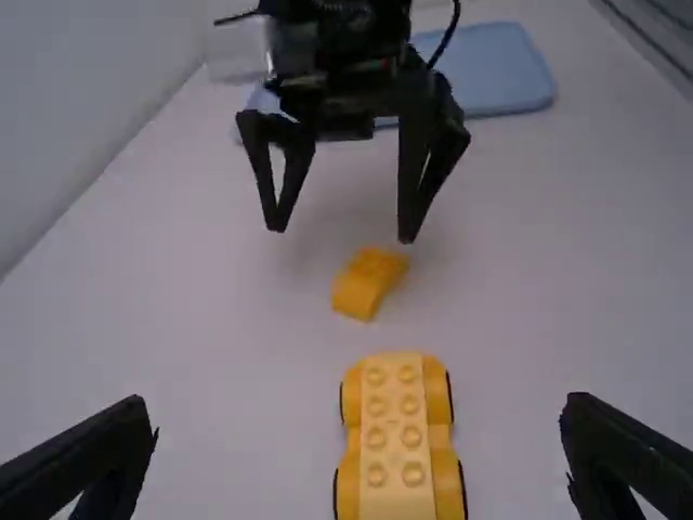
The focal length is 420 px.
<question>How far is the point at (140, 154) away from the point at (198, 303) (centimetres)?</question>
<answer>My estimate is 32.9 cm.</answer>
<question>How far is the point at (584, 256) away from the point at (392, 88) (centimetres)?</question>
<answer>My estimate is 18.7 cm.</answer>
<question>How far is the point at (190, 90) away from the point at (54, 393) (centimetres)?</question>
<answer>My estimate is 56.0 cm.</answer>
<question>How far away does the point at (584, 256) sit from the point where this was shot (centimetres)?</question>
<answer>30.1 cm from the camera.</answer>
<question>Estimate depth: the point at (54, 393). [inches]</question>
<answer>The camera is 11.7 in from the point at (54, 393).</answer>
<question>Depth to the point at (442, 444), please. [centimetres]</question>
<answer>Close to 19.6 cm.</answer>
